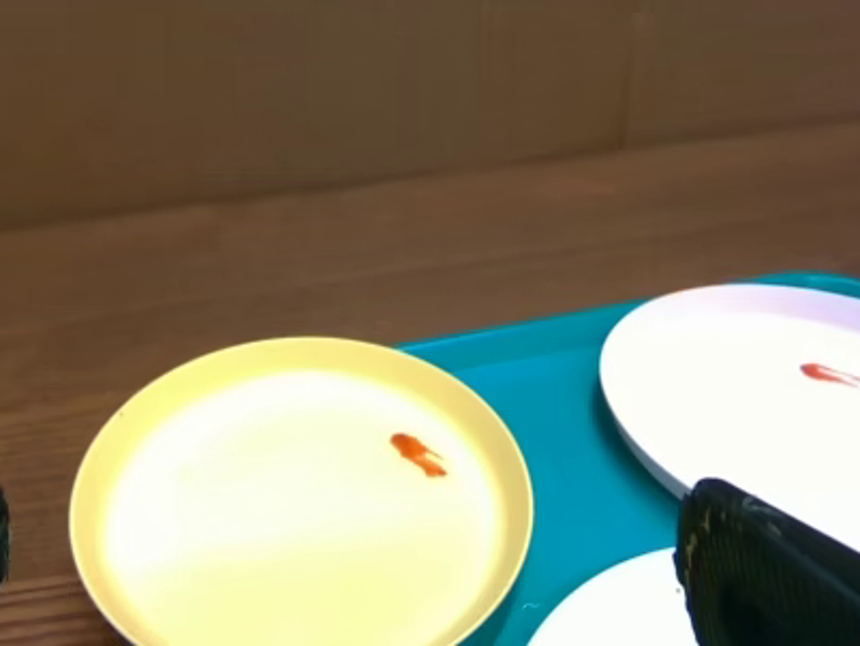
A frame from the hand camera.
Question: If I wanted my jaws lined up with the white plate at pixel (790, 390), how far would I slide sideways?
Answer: right by 8.6 in

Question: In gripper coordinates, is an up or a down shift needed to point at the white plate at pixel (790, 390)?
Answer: down

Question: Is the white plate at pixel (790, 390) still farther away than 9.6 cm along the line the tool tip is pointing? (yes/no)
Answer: yes

